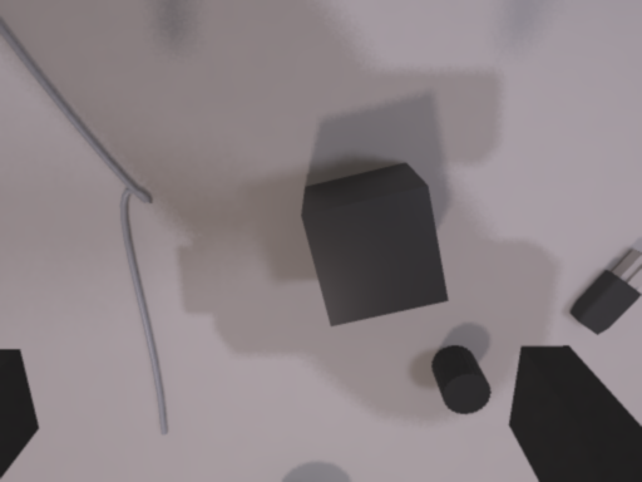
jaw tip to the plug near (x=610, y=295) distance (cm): 19
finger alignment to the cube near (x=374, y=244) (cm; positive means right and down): (3, 0)
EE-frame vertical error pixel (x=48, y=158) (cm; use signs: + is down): -3
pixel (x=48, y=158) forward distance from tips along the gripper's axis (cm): 13
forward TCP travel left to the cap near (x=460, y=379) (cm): 10
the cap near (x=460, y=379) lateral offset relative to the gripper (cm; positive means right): 8
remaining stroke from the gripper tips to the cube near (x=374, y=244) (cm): 8
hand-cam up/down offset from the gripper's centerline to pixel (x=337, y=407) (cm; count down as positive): 11
